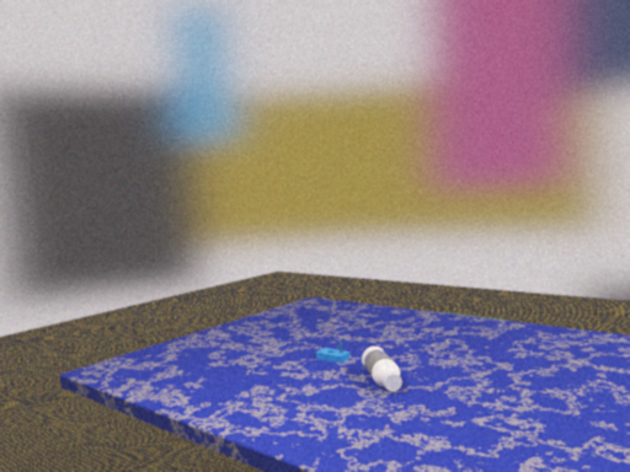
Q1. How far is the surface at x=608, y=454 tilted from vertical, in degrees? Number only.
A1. 90

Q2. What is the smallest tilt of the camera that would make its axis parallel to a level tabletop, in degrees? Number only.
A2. 6

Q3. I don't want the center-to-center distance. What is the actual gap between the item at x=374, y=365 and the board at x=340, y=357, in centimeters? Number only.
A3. 7

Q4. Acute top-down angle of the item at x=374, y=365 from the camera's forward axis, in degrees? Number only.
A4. 8

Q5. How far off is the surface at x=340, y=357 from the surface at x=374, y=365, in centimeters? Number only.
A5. 15

